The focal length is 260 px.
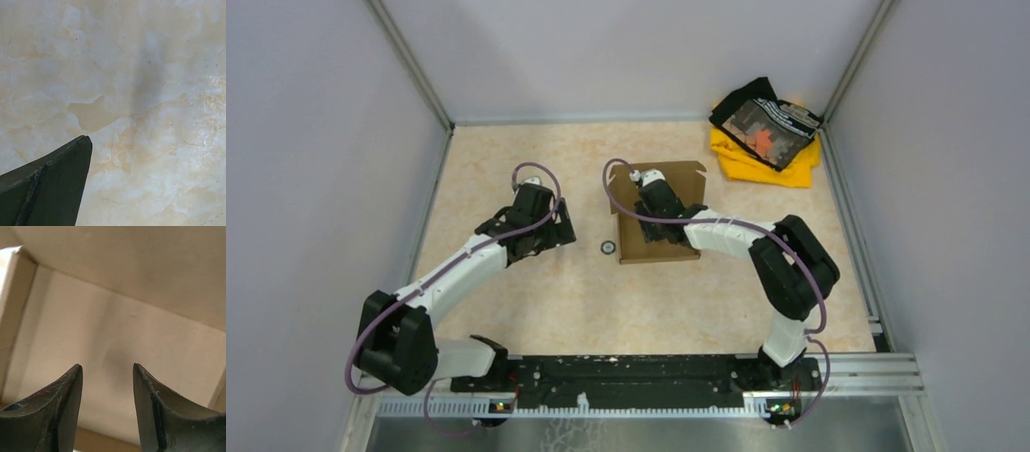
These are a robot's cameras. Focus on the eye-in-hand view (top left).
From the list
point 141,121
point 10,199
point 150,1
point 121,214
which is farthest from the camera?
point 121,214

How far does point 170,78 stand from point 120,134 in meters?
0.066

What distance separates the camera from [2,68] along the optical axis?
218 millimetres

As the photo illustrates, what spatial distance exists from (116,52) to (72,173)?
119mm

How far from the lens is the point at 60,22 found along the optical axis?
209mm

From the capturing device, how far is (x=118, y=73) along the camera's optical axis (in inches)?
8.55

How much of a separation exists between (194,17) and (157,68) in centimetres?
5.2

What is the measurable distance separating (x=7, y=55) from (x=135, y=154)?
0.428 ft

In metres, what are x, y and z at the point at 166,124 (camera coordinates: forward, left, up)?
(0.227, -0.048, -0.011)

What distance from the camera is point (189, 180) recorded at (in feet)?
0.786

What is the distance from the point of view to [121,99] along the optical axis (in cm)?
22.2

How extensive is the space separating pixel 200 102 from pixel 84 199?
137mm

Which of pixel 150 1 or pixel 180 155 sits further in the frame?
pixel 180 155

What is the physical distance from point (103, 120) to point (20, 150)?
73 mm

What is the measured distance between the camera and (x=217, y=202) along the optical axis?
0.805ft

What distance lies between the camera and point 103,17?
207 mm

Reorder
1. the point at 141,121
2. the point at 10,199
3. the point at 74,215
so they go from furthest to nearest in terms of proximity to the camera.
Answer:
1. the point at 141,121
2. the point at 74,215
3. the point at 10,199

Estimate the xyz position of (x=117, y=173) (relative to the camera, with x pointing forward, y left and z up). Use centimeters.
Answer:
(23.9, -0.5, -5.5)

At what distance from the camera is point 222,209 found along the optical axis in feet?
0.811

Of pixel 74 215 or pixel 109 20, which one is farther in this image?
pixel 109 20

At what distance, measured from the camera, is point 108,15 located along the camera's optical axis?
0.678 feet

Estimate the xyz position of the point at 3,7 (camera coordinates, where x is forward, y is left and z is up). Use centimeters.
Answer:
(20.8, 7.9, 7.8)

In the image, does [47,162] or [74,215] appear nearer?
[47,162]
